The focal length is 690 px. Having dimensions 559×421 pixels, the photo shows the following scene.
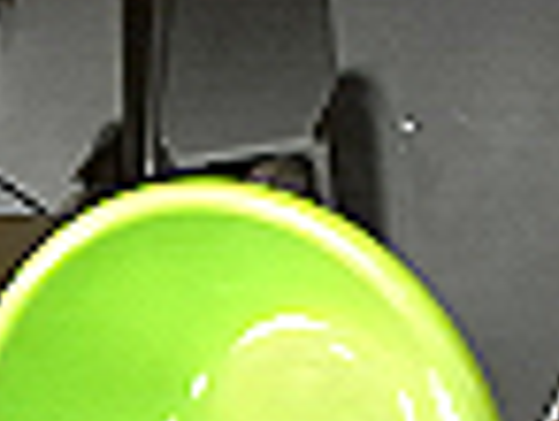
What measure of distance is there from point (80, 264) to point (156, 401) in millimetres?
47

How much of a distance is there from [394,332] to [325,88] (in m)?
0.349

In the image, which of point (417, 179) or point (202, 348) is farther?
point (417, 179)

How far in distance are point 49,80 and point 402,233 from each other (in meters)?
0.351

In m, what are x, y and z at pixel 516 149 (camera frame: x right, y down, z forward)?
(0.140, -0.036, 0.393)

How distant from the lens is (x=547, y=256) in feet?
1.248

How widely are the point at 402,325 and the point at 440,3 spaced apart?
32.0cm

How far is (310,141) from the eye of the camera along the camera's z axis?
48.4cm

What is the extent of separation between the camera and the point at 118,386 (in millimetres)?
168

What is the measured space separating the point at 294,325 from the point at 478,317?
25.7 centimetres

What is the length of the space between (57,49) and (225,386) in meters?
0.498

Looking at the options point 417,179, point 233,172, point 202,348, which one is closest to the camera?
point 202,348

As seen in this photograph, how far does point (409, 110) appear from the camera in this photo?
1.401 ft

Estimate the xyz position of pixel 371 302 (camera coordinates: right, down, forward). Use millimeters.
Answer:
(22, 21, 160)

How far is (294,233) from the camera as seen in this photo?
149 millimetres

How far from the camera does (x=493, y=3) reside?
16.02 inches

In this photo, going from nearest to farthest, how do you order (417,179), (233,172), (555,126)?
1. (555,126)
2. (417,179)
3. (233,172)

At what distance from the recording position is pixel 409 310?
5.92 inches

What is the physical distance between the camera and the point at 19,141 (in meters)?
0.627

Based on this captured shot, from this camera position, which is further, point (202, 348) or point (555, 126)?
point (555, 126)

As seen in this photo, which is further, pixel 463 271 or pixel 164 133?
pixel 164 133

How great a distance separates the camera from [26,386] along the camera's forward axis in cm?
15.6

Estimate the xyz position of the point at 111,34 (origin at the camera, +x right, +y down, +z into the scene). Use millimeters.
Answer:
(-135, -144, 578)
